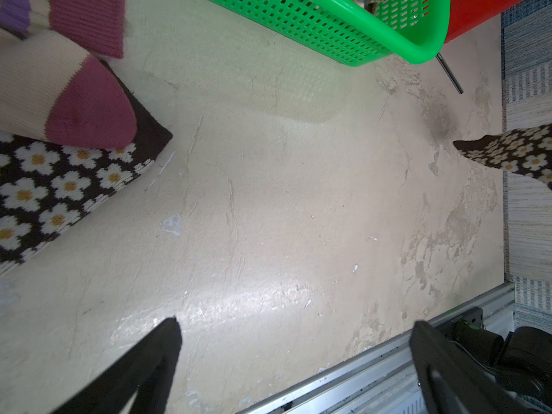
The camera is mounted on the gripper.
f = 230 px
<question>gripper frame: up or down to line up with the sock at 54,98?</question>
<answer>Move up.</answer>
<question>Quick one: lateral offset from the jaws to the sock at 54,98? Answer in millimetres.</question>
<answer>It's 153 mm to the left.</answer>
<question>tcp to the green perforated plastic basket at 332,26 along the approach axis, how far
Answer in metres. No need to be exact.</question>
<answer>About 0.20 m along the axis.</answer>
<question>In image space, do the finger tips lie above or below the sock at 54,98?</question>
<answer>The finger tips appear below the sock at 54,98 in the image.</answer>
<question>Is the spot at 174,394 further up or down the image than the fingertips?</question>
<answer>In the image, the spot at 174,394 appears further down.</answer>
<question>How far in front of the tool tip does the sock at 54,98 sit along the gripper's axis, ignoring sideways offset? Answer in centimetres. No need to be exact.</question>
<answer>Approximately 9 cm.</answer>
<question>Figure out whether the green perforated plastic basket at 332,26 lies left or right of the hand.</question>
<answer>My answer: right.</answer>
